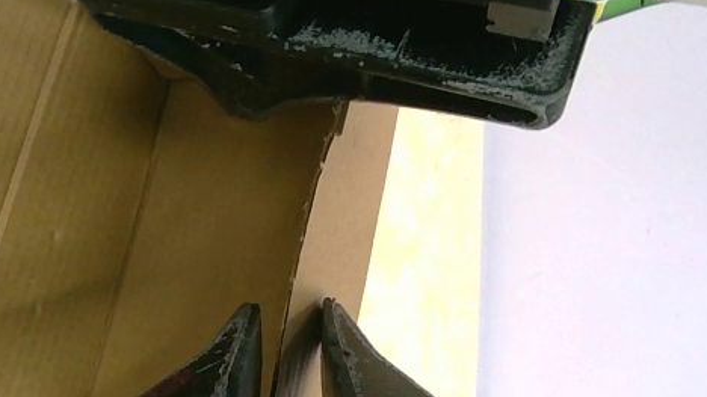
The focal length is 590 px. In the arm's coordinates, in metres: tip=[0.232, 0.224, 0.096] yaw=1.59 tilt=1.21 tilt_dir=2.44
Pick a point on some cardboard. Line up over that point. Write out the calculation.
Cardboard: at (53, 218)
Spot straight below the gripper: (291, 314)
Offset right in the picture ~ -0.006 m
Offset up in the picture ~ 0.021 m
Picture right, in the arm's axes = (cos(yaw), sin(yaw)) = (cos(1.59), sin(1.59)) = (-0.019, 1.000)
Picture up, in the arm's axes = (-sin(yaw), cos(yaw)) = (-1.000, -0.019)
Move = offset right * picture right + offset up * picture up = -0.006 * (-0.019, 1.000) + 0.021 * (-1.000, -0.019) = (-0.021, -0.006) m
Goal = tip + move = (0.232, 0.224) + (-0.021, -0.006) = (0.211, 0.218) m
Length of the move = sqrt((-0.021)**2 + (-0.006)**2) = 0.022 m
Lined up already (within 0.02 m)? 0.022 >= 0.02, so no
